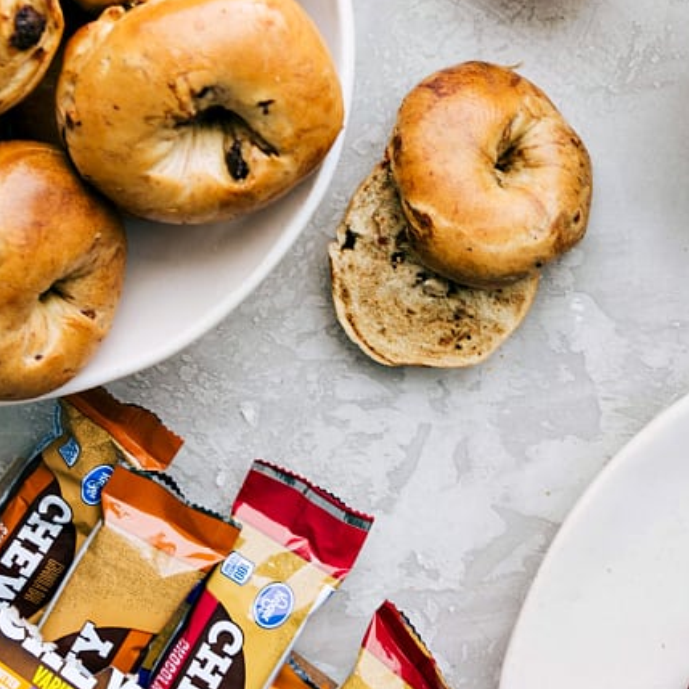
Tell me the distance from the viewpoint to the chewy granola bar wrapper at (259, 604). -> about 63.7 centimeters
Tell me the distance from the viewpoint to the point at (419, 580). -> about 67.8 centimeters
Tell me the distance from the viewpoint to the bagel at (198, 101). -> about 56.4 centimeters
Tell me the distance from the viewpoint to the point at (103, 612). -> about 63.5 centimeters
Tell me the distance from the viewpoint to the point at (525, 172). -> about 66.3 centimeters
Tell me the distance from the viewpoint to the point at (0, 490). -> about 65.9 centimeters
